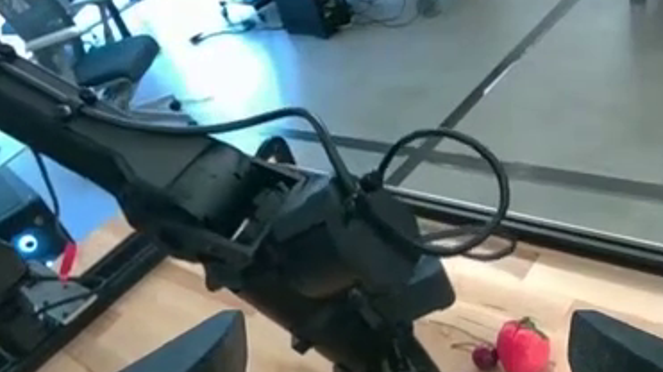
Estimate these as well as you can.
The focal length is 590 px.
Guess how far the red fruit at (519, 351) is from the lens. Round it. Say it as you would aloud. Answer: Forty-eight centimetres.
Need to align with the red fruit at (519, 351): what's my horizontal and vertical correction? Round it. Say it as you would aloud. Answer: Right: eleven centimetres, down: twenty centimetres.
